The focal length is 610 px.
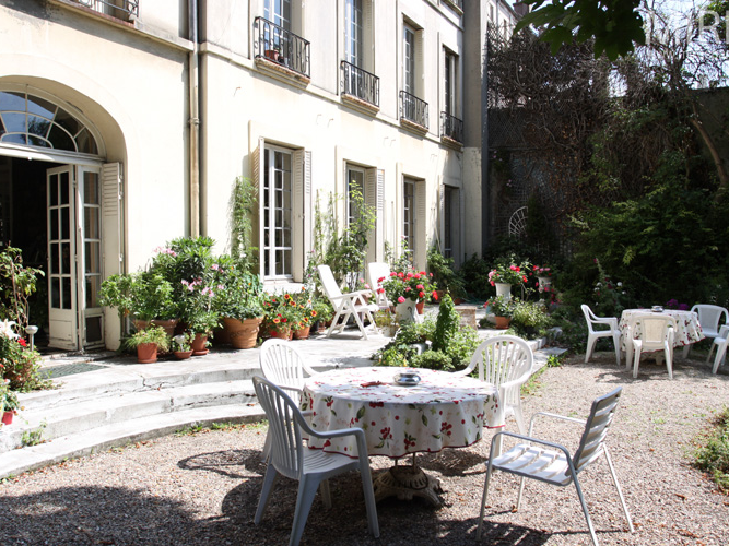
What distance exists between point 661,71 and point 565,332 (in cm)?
617

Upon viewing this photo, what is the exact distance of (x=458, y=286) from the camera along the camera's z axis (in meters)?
12.4

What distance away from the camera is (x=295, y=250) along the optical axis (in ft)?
28.7

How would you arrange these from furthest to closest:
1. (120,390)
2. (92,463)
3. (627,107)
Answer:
1. (627,107)
2. (120,390)
3. (92,463)

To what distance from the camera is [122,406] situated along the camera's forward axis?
4794mm

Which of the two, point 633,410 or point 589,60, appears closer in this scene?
point 633,410

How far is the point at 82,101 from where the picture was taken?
611 centimetres

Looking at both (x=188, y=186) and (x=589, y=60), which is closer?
(x=188, y=186)

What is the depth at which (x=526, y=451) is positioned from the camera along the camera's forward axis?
339 centimetres

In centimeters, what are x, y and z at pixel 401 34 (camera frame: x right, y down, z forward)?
(70, -447, 1137)

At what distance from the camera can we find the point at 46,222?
802 centimetres

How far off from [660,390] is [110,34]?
22.2 feet

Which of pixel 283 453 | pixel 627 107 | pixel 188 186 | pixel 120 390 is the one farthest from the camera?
pixel 627 107

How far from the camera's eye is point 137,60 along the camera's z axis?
645cm

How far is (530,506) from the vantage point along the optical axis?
11.4 ft

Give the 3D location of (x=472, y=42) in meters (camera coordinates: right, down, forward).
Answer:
(2.50, -5.34, 13.98)

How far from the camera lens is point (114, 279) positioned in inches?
248

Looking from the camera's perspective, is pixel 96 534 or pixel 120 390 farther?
pixel 120 390

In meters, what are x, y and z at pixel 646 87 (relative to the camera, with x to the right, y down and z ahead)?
(5.67, -3.72, 12.10)

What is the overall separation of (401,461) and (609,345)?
5653mm

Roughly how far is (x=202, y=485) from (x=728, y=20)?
38.6 feet

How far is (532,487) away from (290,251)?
225 inches

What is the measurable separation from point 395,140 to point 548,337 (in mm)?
4635
